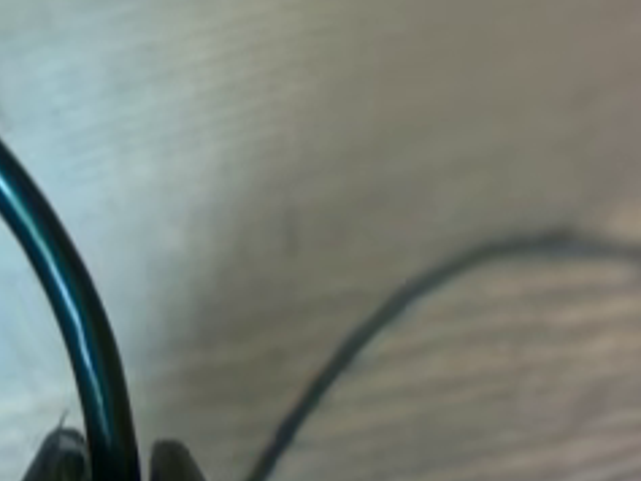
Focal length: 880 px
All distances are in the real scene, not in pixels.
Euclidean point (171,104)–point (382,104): 68 millimetres
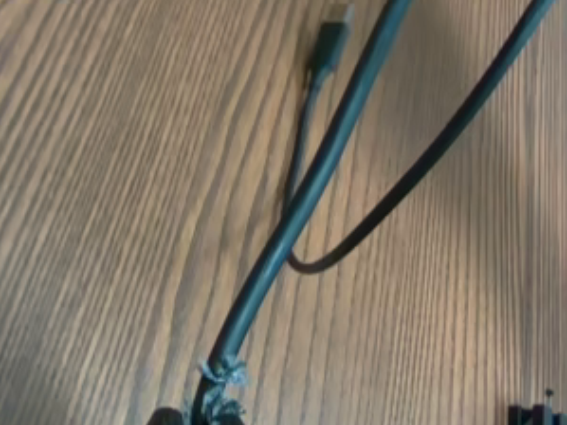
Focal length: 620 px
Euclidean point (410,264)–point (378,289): 29 millimetres
